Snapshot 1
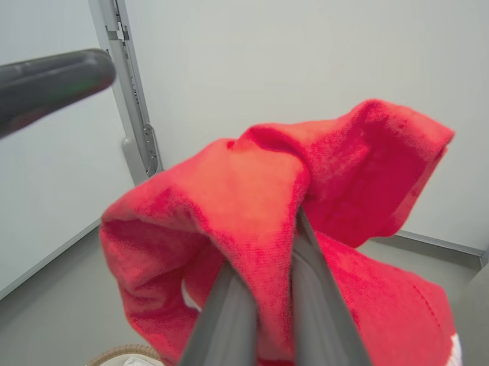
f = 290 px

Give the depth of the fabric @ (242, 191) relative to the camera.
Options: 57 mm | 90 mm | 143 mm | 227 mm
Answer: 90 mm
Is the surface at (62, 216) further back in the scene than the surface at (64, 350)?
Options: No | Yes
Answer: Yes
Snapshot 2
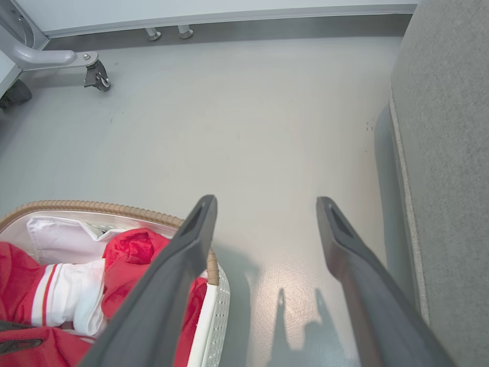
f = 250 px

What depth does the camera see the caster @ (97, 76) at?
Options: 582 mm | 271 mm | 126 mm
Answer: 582 mm
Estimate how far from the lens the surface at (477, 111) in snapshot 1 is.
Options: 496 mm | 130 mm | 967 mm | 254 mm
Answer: 496 mm
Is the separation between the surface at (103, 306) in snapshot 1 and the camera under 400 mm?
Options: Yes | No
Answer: No
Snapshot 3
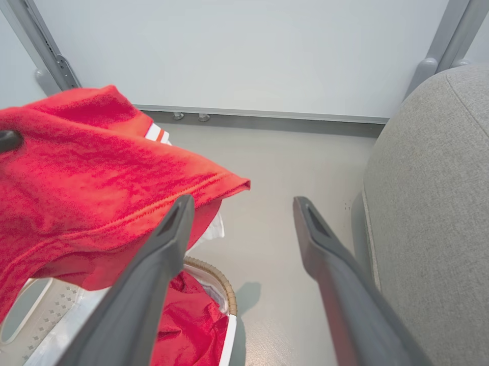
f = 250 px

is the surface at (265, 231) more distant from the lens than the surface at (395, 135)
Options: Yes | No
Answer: Yes
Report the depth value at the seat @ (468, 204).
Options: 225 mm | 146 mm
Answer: 225 mm
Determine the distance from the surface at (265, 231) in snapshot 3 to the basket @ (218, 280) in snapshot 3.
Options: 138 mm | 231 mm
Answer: 231 mm
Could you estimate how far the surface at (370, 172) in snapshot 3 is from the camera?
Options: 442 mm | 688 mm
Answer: 442 mm
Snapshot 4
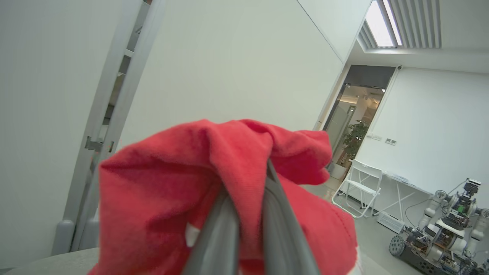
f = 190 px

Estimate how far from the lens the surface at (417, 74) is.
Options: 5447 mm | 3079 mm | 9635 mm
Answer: 3079 mm
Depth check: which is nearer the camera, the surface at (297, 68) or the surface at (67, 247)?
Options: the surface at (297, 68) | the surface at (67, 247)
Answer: the surface at (67, 247)
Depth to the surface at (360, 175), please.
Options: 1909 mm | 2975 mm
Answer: 2975 mm
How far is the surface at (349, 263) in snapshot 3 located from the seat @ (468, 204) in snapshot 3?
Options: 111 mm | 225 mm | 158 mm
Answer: 225 mm
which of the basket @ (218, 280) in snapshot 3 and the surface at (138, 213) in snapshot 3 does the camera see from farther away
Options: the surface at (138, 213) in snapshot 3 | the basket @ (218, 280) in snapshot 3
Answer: the basket @ (218, 280) in snapshot 3
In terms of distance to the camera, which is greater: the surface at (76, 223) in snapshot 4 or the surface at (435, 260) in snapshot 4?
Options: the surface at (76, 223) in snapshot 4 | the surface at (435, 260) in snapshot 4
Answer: the surface at (435, 260) in snapshot 4
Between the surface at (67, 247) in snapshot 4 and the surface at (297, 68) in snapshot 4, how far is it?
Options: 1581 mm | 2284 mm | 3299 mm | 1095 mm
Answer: 1095 mm
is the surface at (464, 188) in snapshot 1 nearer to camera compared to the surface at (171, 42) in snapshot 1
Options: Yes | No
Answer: Yes
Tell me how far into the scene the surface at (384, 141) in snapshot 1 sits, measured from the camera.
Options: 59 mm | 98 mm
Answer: 98 mm
